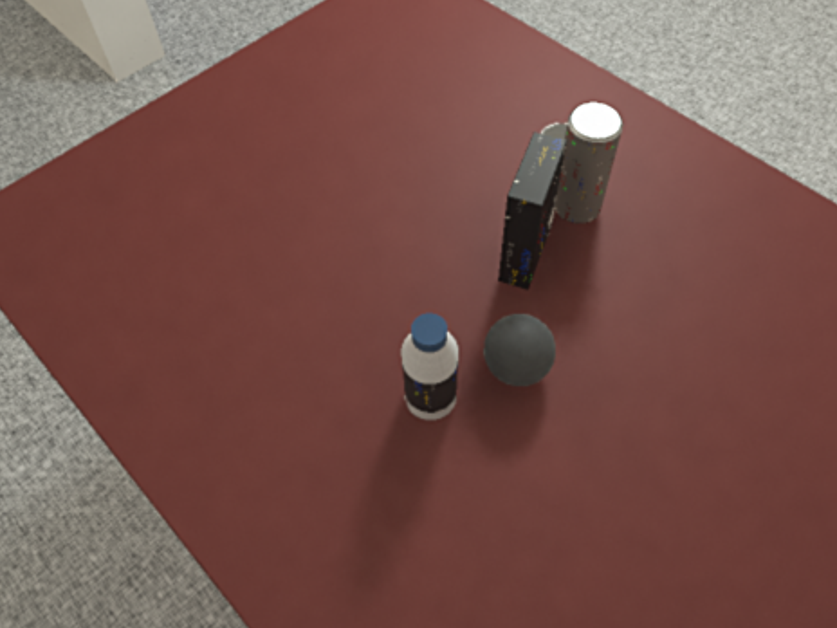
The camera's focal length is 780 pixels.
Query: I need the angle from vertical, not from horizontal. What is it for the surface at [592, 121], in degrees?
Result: 90°
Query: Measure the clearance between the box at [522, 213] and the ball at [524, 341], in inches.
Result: 2 in
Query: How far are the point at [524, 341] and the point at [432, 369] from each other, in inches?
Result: 4 in
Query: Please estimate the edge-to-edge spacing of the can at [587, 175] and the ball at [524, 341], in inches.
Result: 6 in
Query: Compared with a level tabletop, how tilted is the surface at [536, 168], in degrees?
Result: 0°
